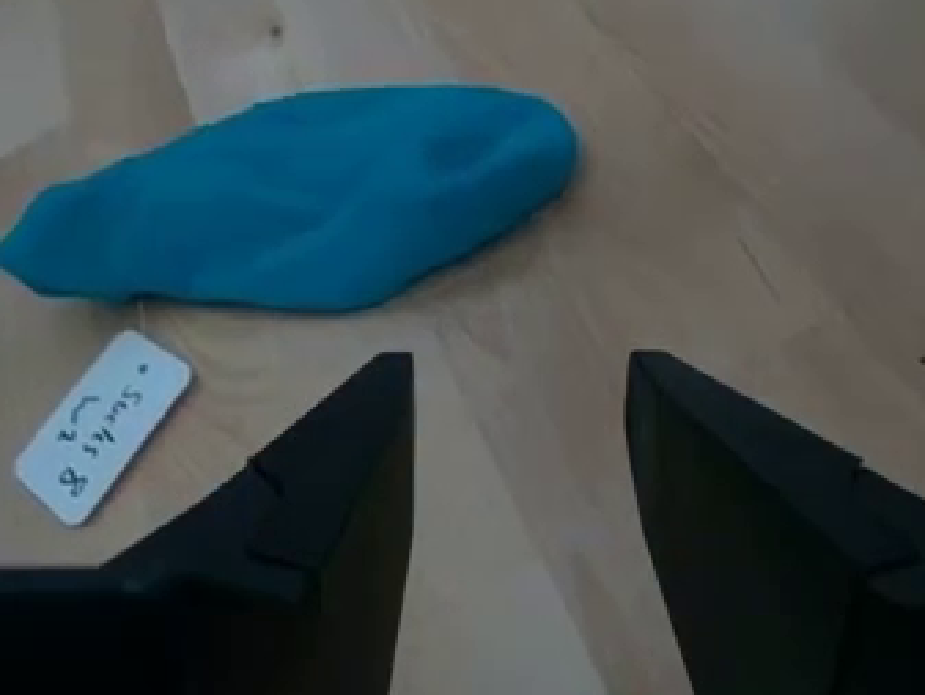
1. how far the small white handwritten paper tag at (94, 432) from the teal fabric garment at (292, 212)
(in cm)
8.5 cm
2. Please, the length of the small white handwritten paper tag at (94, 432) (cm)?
5.2 cm
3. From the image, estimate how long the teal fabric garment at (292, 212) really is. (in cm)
16.5 cm
